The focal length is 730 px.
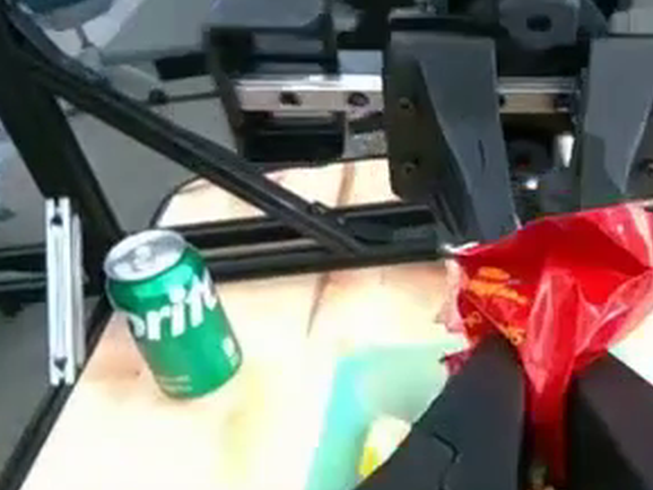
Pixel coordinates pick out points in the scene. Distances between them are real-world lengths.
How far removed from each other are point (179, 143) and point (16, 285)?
0.240m

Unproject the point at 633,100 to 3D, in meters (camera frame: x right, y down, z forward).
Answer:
(0.080, -0.038, 0.179)

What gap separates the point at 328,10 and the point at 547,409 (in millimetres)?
149

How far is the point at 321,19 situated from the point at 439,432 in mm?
154

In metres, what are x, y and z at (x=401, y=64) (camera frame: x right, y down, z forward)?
(0.020, -0.048, 0.193)

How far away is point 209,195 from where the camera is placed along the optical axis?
81.8 cm

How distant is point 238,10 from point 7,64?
441mm

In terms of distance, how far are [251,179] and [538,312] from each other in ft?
1.844

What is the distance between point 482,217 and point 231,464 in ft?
1.328

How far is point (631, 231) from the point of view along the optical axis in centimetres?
9.3

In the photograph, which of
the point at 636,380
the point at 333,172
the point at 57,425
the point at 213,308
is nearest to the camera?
the point at 636,380

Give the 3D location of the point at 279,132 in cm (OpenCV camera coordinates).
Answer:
(-1.4, -3.6, 24.1)

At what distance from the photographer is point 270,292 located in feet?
2.207

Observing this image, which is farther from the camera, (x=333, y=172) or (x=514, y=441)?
(x=333, y=172)

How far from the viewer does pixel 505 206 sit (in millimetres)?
172

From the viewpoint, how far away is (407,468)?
0.065 meters

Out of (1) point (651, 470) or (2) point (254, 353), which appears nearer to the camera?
(1) point (651, 470)

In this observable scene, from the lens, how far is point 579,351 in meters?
0.088

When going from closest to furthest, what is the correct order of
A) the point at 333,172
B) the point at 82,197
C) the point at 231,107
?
the point at 231,107
the point at 82,197
the point at 333,172

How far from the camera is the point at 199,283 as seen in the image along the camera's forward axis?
54.2 centimetres

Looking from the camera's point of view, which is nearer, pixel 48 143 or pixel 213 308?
pixel 213 308

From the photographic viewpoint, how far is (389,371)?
495 millimetres

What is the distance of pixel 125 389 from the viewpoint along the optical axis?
0.618 m
